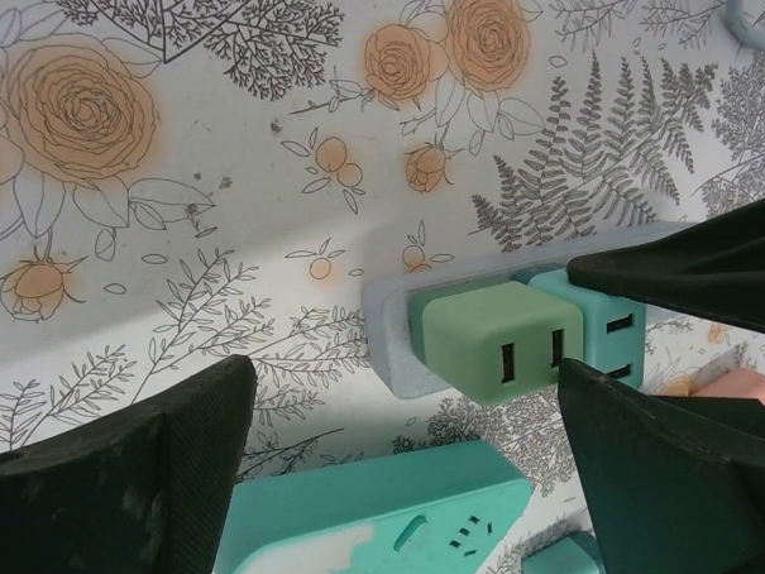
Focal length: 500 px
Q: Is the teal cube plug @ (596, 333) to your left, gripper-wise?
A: no
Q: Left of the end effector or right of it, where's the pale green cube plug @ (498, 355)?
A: right
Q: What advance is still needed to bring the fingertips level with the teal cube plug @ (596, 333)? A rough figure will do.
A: 12 mm
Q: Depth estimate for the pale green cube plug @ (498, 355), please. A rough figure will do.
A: 141 mm
